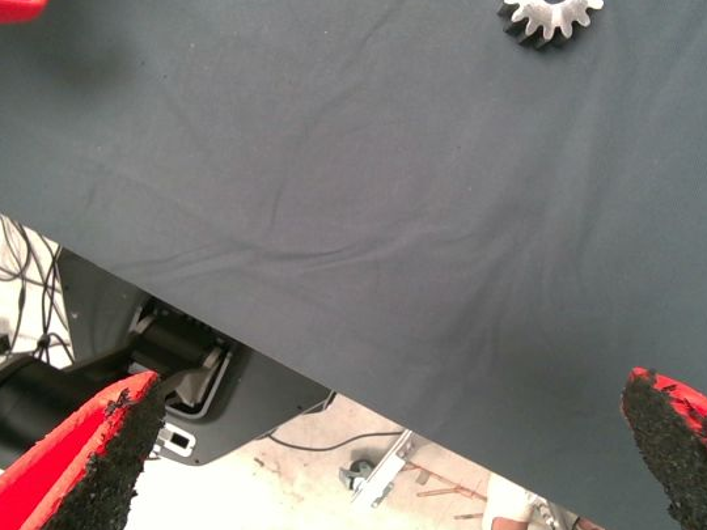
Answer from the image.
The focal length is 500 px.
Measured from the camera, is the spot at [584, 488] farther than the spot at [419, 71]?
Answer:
yes
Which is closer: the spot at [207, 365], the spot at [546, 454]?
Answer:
the spot at [546, 454]
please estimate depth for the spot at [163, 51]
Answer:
30.9cm
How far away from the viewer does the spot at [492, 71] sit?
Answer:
29.2cm
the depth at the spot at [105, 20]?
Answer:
30.7cm
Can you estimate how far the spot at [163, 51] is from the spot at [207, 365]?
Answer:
71.0cm
